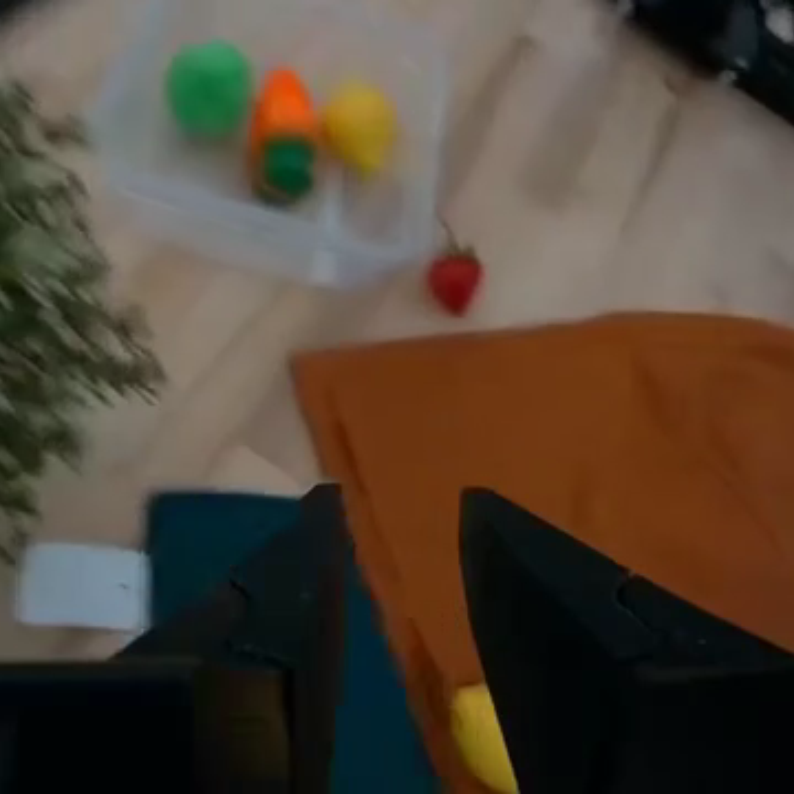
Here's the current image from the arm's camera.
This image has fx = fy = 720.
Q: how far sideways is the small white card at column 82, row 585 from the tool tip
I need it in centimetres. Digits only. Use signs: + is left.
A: +12.2
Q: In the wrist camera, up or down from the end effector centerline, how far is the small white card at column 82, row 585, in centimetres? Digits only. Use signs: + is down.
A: +12.3
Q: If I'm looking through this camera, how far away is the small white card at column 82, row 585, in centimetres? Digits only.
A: 30.7
